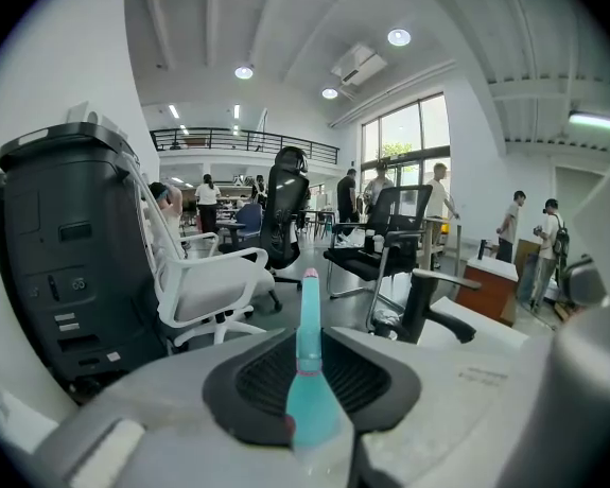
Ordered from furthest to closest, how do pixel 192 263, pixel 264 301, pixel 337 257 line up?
pixel 264 301 → pixel 337 257 → pixel 192 263

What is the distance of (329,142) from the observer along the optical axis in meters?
5.467

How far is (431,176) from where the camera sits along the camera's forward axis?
327.5 centimetres

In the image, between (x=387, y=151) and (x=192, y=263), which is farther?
(x=387, y=151)

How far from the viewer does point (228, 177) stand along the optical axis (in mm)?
5242

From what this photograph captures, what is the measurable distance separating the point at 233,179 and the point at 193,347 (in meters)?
5.718

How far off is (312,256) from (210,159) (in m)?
4.494

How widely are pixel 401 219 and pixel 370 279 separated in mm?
511

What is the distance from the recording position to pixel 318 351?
9.7 centimetres

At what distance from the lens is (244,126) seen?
466.3 cm

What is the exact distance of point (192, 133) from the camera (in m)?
4.010

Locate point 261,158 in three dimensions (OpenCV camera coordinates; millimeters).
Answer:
(-1415, -2803, 4786)

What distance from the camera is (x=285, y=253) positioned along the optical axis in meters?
1.082

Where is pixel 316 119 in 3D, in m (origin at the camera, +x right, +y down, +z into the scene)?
(0.436, -4.598, 5.034)

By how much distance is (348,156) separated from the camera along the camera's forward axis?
209.22 inches

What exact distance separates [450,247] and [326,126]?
5.629m

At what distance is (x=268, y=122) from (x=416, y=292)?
6379 millimetres

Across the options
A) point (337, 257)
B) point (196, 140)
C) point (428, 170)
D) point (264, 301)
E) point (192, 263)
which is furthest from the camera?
point (196, 140)

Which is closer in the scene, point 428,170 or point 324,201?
point 428,170

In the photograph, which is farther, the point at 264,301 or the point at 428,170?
the point at 428,170

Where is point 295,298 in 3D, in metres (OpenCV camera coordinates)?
(-0.076, 0.441, 1.247)

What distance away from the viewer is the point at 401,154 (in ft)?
12.589

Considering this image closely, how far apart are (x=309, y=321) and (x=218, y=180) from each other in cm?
649.3
